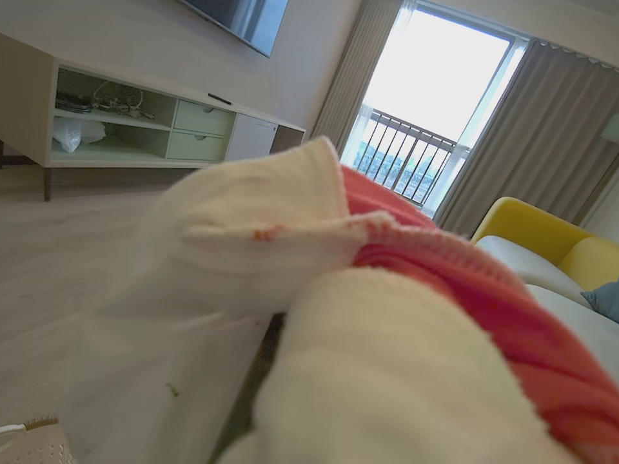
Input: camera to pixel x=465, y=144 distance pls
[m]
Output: 3.286 m from the camera.
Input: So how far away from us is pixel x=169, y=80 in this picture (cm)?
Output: Looks like 171.7 cm.
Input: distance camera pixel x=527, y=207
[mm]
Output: About 2375 mm.
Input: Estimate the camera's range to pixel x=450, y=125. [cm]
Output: About 335.2 cm from the camera.
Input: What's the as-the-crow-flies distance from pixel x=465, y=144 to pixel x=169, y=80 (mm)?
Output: Approximately 2838 mm.
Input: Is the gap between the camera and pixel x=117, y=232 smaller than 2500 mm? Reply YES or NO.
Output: YES
